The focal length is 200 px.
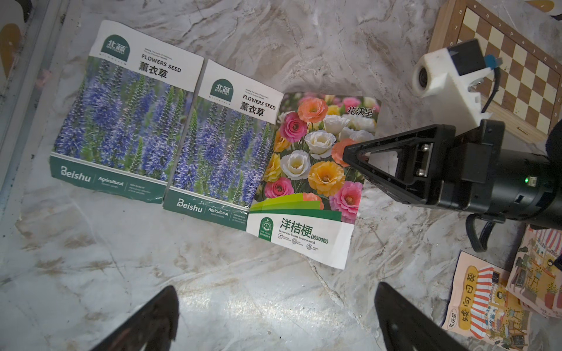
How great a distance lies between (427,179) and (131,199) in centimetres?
29.2

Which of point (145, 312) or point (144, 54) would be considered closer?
point (145, 312)

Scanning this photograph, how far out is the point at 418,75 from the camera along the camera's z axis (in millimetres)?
206

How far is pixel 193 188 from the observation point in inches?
8.97

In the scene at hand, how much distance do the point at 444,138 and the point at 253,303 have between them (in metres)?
0.252

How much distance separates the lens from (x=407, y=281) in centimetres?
28.1

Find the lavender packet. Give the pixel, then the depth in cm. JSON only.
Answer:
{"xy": [213, 146], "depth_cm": 23.5}

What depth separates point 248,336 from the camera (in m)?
0.234

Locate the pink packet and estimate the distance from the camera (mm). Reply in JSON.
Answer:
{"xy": [483, 307], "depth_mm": 305}

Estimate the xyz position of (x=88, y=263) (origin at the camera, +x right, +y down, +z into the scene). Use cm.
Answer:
(-19.7, 7.8, 20.5)

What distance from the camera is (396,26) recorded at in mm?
300

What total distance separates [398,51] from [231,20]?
9.68 inches

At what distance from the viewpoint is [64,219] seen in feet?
0.664

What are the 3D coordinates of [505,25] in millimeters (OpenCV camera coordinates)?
(349, -226, 303)

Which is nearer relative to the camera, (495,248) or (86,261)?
(86,261)

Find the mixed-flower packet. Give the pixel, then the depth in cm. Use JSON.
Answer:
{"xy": [310, 170], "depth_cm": 22.3}

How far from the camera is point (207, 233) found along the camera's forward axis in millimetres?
230

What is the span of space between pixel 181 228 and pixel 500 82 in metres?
0.486

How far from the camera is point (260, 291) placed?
239mm
